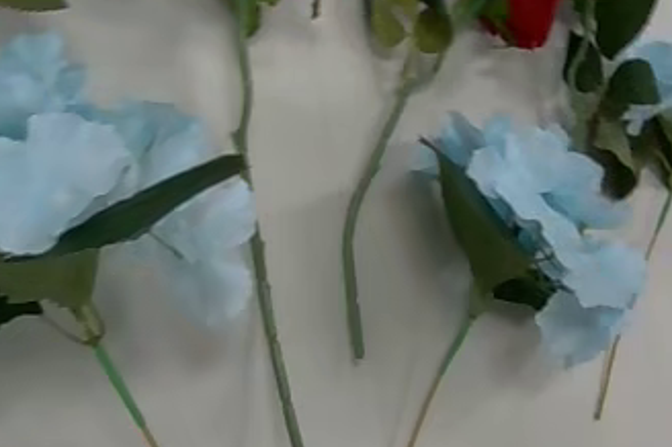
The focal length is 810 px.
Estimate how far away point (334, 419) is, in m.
0.45
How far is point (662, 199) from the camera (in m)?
0.67
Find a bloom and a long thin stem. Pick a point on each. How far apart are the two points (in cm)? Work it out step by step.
Bloom: at (552, 201), depth ≈ 44.5 cm
Long thin stem: at (472, 310), depth ≈ 51.3 cm
Difference across the image ≈ 7.1 cm
Depth difference = 51.3 - 44.5 = 6.8 cm
Total distance = sqrt(difference across the image^2 + depth difference^2) = sqrt(7.1^2 + 6.8^2) = 9.8 cm
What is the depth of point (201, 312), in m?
0.35
